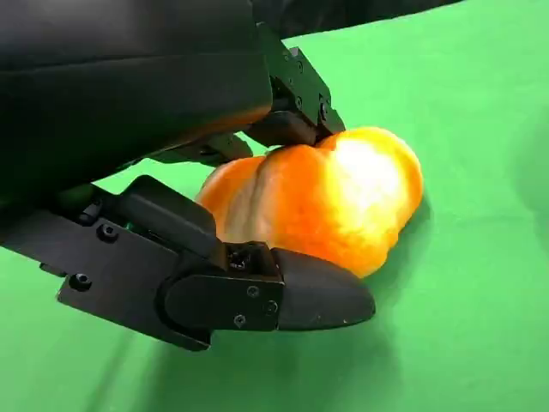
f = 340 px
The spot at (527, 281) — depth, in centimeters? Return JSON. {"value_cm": 11.9}
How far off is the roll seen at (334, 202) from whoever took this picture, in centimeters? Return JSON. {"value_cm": 11.6}
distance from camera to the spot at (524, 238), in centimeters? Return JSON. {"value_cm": 13.3}
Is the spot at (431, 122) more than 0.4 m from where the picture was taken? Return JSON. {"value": false}
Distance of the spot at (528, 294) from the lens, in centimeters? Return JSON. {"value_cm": 11.6}
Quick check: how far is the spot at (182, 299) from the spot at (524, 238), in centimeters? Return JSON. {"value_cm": 13.2}
